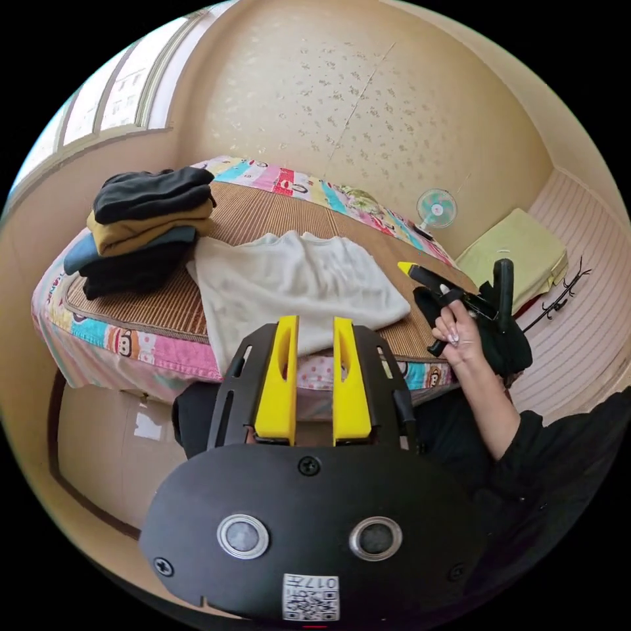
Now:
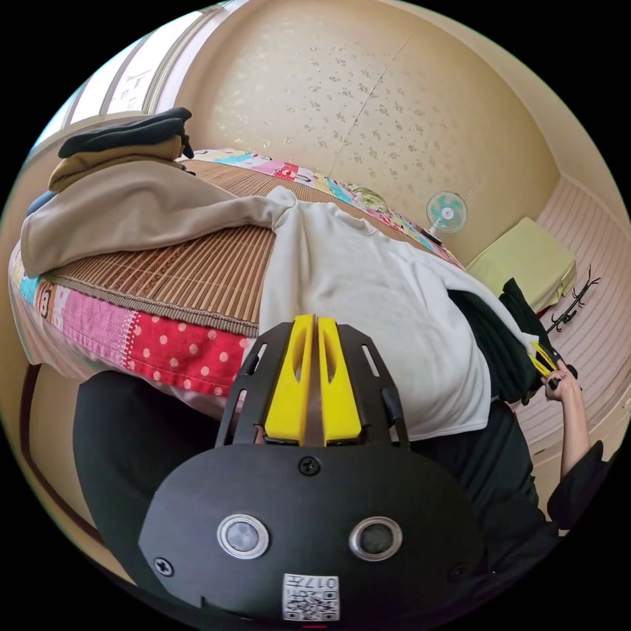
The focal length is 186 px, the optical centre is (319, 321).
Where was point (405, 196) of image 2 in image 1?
[396, 194]
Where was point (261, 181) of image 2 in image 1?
[265, 203]
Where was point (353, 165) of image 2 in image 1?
[346, 167]
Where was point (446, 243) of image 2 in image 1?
[437, 237]
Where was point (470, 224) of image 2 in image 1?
[460, 217]
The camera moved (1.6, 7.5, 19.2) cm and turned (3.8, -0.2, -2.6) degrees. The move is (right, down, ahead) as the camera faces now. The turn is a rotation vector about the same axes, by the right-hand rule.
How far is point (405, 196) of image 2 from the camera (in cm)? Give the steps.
Same point in image 1: (396, 194)
Lens distortion: too large to triangulate
Depth by eye ~ 172.4 cm
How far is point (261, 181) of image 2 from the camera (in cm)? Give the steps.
Same point in image 1: (265, 203)
Lens distortion: too large to triangulate
Depth by eye ~ 71.1 cm
